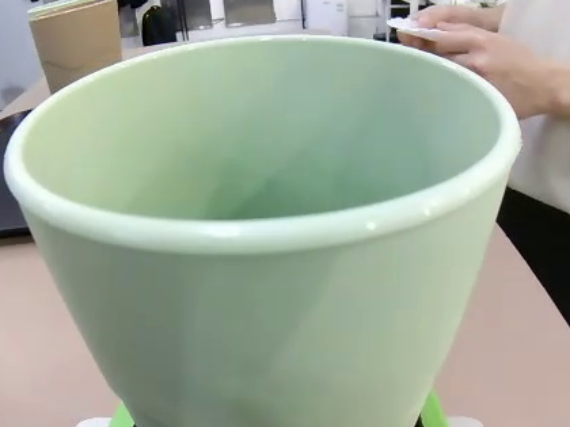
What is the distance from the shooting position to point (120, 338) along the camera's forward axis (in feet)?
0.219

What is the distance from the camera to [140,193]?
0.107m

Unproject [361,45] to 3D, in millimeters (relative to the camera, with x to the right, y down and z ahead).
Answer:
(17, -37, 104)

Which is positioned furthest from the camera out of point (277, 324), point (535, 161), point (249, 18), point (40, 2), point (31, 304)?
point (249, 18)

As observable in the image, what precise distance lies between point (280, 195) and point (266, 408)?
64 mm

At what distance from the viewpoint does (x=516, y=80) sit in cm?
38.1

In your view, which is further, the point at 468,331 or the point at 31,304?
the point at 31,304

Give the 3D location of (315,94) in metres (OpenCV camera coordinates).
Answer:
(0.007, -0.028, 0.112)

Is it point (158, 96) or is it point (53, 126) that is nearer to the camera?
point (53, 126)

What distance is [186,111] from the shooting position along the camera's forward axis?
0.358ft

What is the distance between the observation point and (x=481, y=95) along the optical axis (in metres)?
0.080

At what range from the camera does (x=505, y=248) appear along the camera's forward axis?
31.0 cm

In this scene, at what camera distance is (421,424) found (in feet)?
0.359

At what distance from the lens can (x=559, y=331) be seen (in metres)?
0.243

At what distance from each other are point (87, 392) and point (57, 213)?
206 millimetres

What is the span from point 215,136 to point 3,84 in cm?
452.8

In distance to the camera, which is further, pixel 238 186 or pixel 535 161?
pixel 535 161

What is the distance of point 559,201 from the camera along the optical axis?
44.3 cm

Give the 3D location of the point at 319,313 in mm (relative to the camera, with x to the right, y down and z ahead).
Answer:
(4, 12, 60)

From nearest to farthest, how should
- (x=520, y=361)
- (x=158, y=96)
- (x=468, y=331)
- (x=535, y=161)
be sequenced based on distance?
1. (x=158, y=96)
2. (x=520, y=361)
3. (x=468, y=331)
4. (x=535, y=161)

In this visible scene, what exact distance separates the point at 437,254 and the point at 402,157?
0.152 ft

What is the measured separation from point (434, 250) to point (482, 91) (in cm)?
3.6

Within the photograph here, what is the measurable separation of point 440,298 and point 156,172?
0.228 ft
